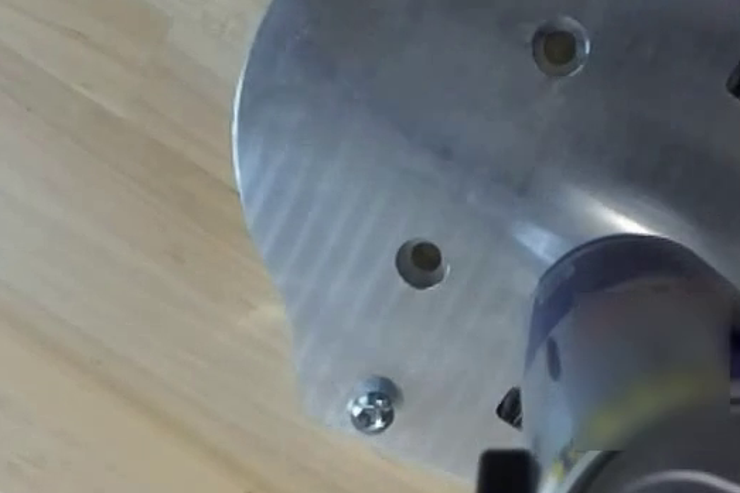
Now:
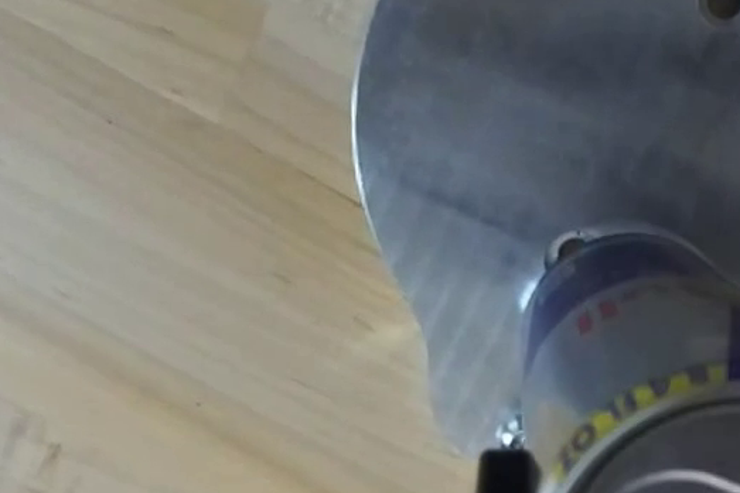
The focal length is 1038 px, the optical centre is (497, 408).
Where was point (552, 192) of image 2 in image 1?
[404, 202]
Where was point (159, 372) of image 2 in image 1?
[64, 331]
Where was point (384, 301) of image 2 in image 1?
[264, 284]
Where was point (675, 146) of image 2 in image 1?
[510, 170]
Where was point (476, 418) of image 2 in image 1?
[333, 391]
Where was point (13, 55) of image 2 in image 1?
out of view
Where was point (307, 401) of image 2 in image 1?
[194, 367]
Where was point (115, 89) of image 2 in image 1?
[34, 81]
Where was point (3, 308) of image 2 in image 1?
out of view
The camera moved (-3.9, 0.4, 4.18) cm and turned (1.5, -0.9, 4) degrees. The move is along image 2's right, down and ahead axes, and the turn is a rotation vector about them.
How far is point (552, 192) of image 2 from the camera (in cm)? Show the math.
Same point in image 1: (404, 202)
Lens distortion: small
With the camera's turn undone = (404, 202) rotated by (-1.5, 0.9, -4) degrees = (408, 237)
Disparity in x = 408 - 552 = -144 px
Pixels from centre = 408 - 497 = -89 px
Depth = (focal length * move right - pixels from centre * move ahead) / disparity = (1038 * (-3.9) - (-89) * 4.18) / (-144) = (-4048.2 - (-372.02)) / (-144) = -3676.18 / (-144) = 25.5 cm
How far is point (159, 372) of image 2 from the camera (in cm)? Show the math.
Same point in image 1: (64, 331)
Lens distortion: small
With the camera's turn undone = (64, 331) rotated by (-1.5, 0.9, -4) degrees = (80, 388)
Disparity in x = 80 - 159 = -79 px
Pixels from centre = 80 - 497 = -417 px
Depth = (focal length * move right - pixels from centre * move ahead) / disparity = (1038 * (-3.9) - (-417) * 4.18) / (-79) = (-4048.2 - (-1743.06)) / (-79) = -2305.14 / (-79) = 29.2 cm
